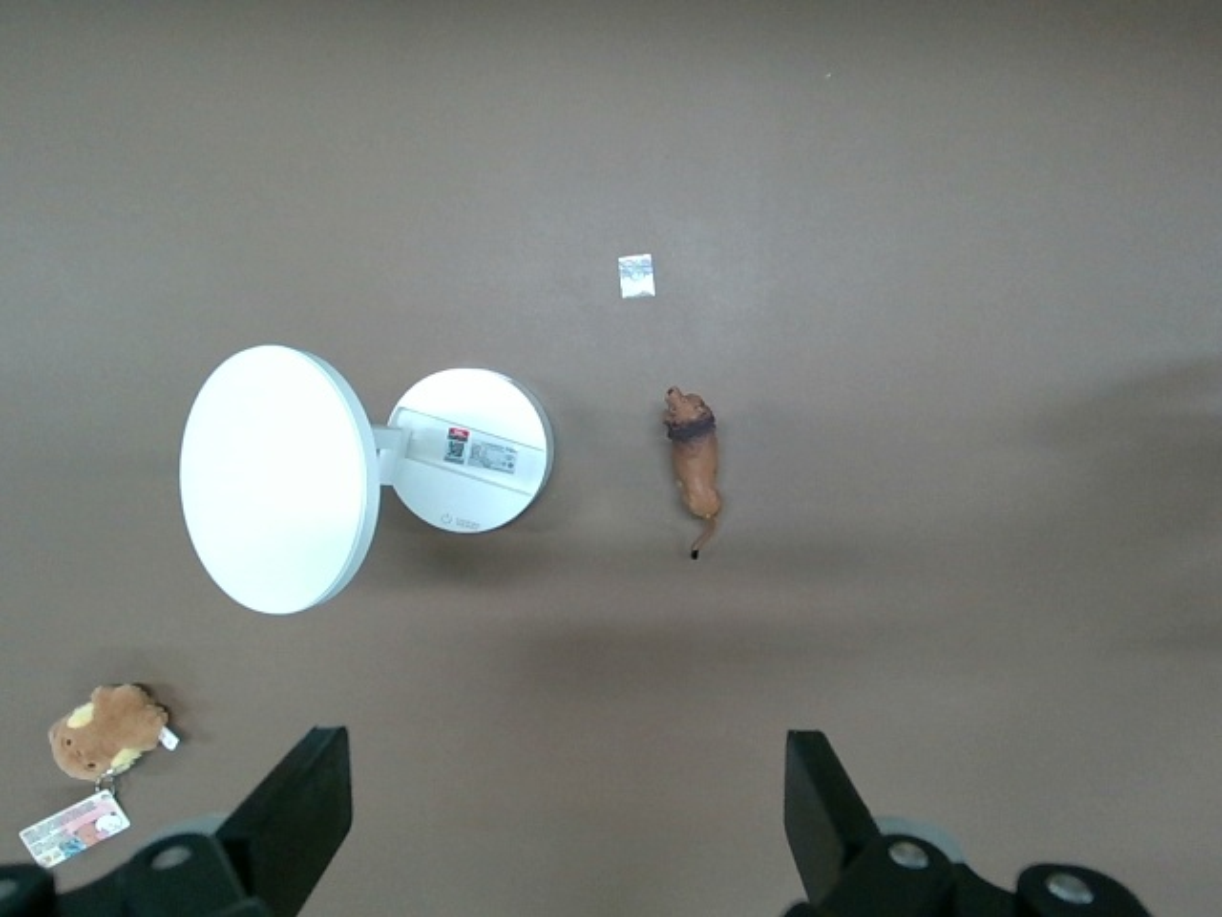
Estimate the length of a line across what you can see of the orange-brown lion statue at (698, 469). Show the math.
Actual span ~ 3.3 cm
Edge pixels: (672, 474), (719, 466)
Span in pixels = sqrt((719 - 672)**2 + (474 - 466)**2) = 48 px
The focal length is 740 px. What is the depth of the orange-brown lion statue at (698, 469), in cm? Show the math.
Depth = focal length * actual span / span in pixels = 740 * 3.3 / 48 = 50.9 cm
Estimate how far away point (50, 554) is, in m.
0.577
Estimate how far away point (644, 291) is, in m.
0.536
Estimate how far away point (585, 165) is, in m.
0.529
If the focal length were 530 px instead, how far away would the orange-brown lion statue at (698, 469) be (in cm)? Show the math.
Depth = focal length * actual span / span in pixels = 530 * 3.3 / 48 = 36.4 cm
